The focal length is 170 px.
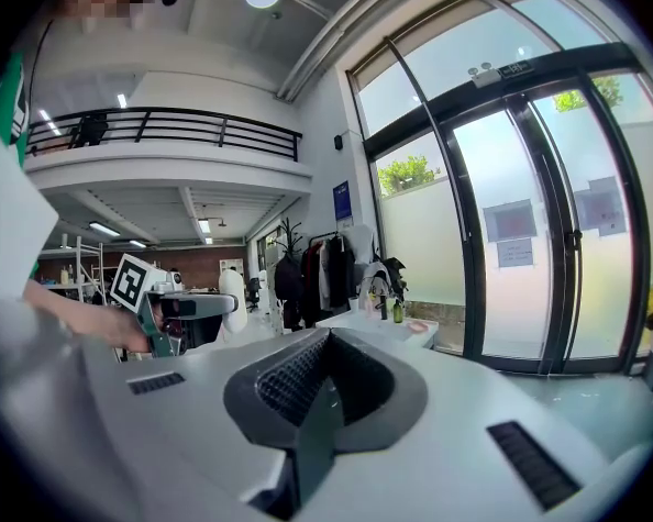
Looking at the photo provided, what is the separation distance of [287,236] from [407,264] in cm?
139.5

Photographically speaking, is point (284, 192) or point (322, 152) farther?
point (284, 192)

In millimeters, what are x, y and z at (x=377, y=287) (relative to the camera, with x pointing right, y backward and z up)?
(438, -1387, -231)

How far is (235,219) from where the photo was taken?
4.16 meters

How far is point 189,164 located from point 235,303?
2.43 meters

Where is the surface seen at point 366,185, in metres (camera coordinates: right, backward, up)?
(0.485, -1.863, 0.922)

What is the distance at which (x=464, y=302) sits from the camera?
1260 mm

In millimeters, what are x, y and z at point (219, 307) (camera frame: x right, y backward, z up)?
(-147, -205, -65)

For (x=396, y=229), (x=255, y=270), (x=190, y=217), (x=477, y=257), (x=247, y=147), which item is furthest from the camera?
(x=255, y=270)

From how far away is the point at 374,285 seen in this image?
1.43 m

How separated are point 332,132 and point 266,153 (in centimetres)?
116.8

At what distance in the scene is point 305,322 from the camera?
1.81 metres

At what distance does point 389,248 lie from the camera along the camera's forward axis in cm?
190.8

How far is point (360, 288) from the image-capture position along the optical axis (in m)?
1.50

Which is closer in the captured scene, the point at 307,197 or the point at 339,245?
the point at 339,245

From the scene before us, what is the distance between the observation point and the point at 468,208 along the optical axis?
112.6 centimetres

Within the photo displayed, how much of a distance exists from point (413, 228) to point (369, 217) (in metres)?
0.51

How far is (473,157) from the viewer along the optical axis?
3.321 ft

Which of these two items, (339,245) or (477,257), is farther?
(339,245)

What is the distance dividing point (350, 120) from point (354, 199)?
1183 mm

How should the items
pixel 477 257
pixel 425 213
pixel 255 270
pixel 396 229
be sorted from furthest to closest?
pixel 255 270 → pixel 396 229 → pixel 425 213 → pixel 477 257

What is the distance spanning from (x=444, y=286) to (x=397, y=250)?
655mm

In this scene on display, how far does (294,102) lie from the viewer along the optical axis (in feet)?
9.10
